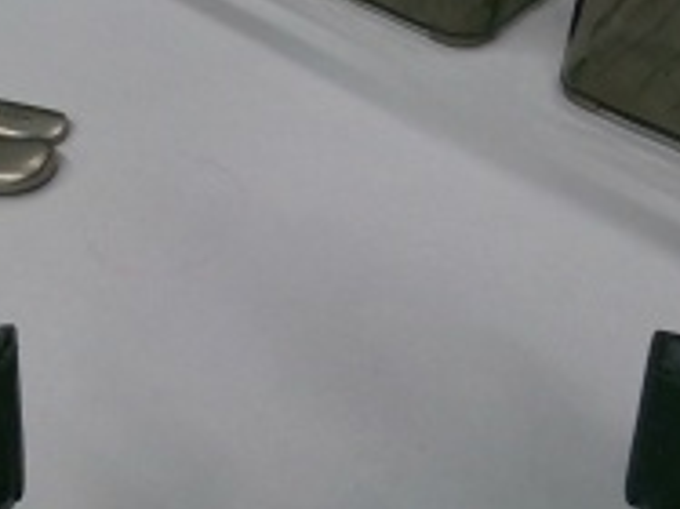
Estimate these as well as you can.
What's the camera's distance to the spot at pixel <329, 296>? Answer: 164 millimeters
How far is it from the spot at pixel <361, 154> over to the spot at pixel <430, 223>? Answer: 27 millimeters
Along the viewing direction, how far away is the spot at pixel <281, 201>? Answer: 183 millimeters
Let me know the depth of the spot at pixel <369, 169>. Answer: 189 millimeters
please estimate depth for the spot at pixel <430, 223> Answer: 177 millimeters
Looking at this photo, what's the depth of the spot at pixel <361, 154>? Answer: 192 millimeters
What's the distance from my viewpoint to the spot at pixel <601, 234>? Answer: 172 millimeters
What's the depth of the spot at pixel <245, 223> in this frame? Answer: 179 millimeters
